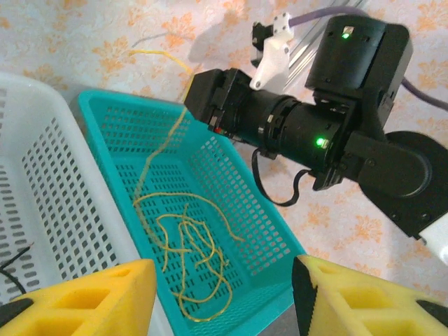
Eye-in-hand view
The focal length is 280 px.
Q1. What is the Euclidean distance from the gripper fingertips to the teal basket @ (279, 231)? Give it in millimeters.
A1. 363mm

